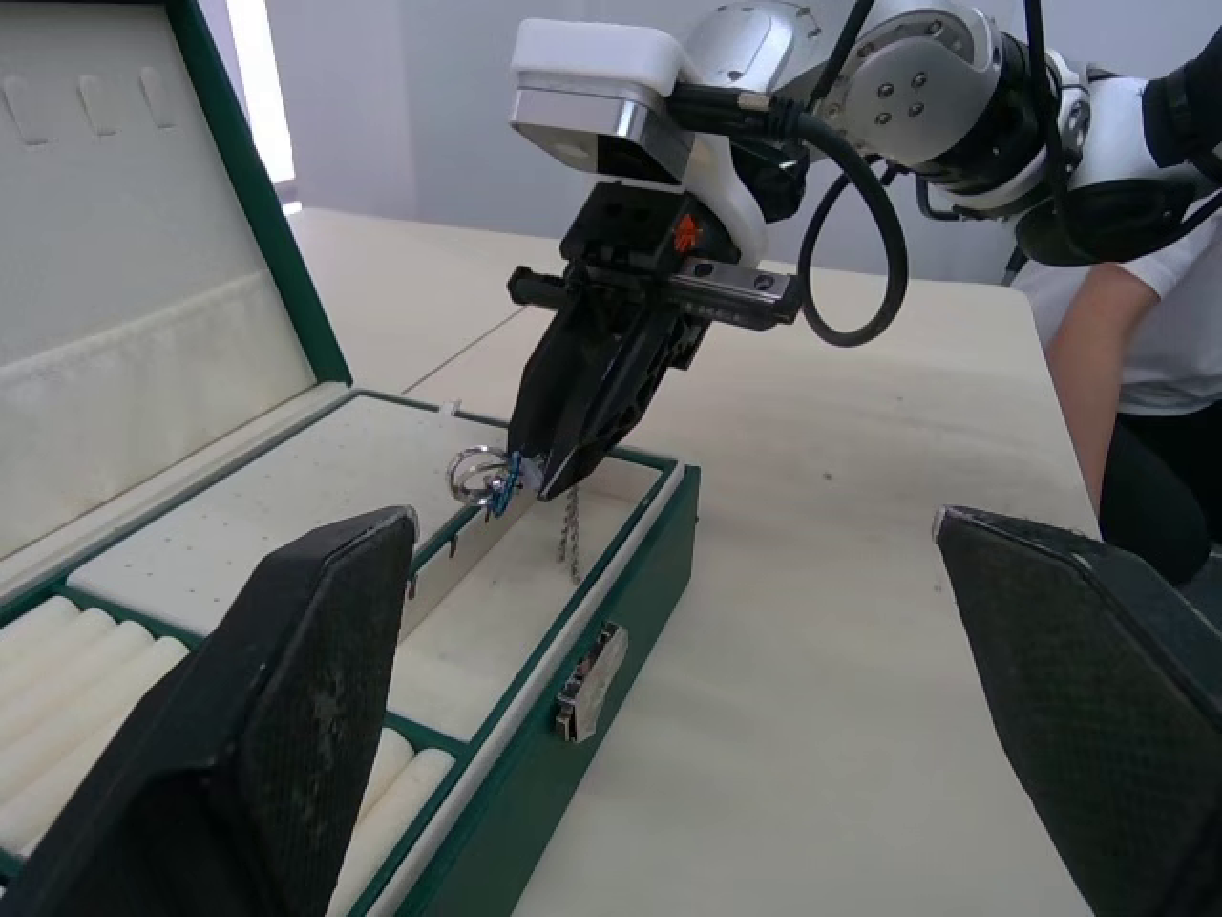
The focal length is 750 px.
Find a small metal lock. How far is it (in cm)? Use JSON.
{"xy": [583, 696], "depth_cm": 19.8}
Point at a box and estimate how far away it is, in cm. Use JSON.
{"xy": [188, 425], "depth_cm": 29.4}
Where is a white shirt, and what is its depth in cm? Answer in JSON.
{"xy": [1173, 363], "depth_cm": 82.6}
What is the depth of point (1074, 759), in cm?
7.1
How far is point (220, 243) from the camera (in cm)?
30.7
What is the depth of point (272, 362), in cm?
32.9
